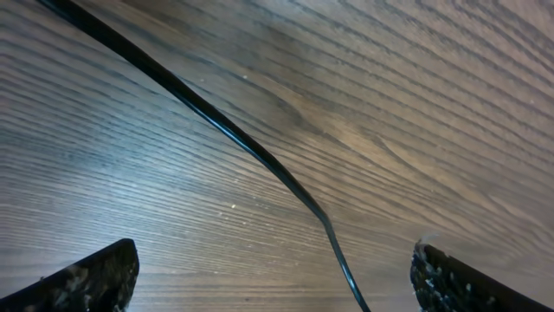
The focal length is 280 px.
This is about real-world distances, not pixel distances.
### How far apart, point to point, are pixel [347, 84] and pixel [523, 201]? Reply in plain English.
Just about 230 mm.

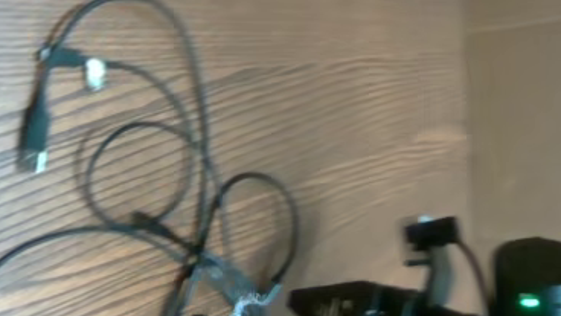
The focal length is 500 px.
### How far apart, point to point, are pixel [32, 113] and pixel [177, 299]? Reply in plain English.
Just about 190 mm.

